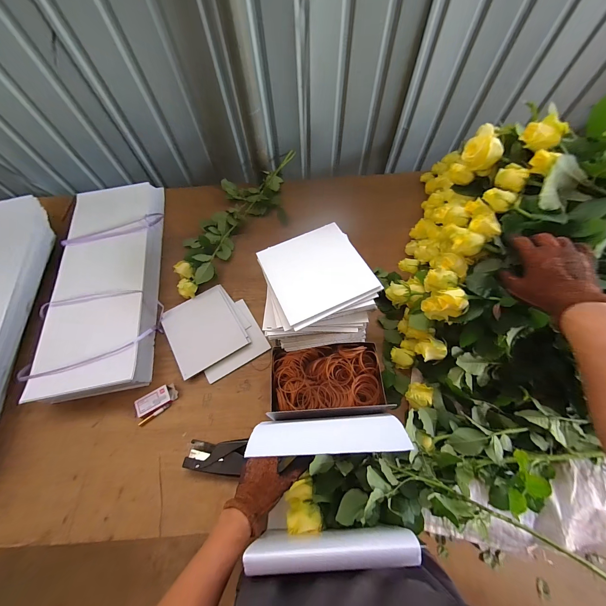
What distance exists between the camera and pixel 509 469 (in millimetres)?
469

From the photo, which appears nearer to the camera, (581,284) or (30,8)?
(581,284)

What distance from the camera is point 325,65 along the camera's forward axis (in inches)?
29.09

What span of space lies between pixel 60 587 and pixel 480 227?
6.711 ft

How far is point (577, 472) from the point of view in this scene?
0.474 meters

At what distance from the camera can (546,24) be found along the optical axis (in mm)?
702

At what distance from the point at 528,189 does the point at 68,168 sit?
135.4cm

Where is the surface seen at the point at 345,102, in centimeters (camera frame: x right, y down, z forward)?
(13.6, -63.9, 83.0)

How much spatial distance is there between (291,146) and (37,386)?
97.7cm

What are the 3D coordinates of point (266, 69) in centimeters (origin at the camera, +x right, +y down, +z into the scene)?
(-10.4, -66.0, 73.6)

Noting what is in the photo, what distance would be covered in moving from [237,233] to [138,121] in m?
0.487

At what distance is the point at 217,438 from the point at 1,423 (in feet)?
1.600

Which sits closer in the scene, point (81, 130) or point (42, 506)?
point (42, 506)

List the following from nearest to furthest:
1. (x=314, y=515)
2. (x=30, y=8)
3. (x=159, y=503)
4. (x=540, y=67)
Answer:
(x=314, y=515), (x=159, y=503), (x=30, y=8), (x=540, y=67)

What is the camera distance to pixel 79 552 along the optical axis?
3.818ft

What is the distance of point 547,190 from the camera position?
38.0 cm

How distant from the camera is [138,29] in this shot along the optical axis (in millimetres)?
639

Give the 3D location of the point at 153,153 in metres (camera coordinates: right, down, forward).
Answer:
(-0.527, -0.526, 0.915)

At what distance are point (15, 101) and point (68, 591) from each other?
187.9 centimetres

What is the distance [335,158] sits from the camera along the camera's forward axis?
3.308 feet

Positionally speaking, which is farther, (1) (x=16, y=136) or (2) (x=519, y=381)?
(1) (x=16, y=136)

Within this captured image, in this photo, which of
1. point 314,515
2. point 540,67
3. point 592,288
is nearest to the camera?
point 592,288

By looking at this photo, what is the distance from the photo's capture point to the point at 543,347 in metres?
0.491
